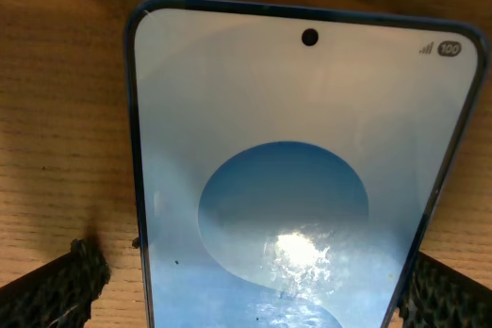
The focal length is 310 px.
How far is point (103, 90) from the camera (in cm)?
7.5
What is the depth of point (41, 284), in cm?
7.2
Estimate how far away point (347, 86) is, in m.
0.068
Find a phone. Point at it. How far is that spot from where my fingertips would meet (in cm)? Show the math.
Where the fingertips would meet: at (243, 267), depth: about 9.5 cm
Phone: at (303, 105), depth: about 7.0 cm
Ahead = object depth - fingertip depth = 7.0 - 9.5 = -2.5 cm
Right of the fingertips: about 1.4 cm
Down from the fingertips: about -4.6 cm
Total distance = sqrt(ahead^2 + right^2 + down^2) = sqrt((-2.5)^2 + 1.4^2 + (-4.6)^2) = 5.4 cm
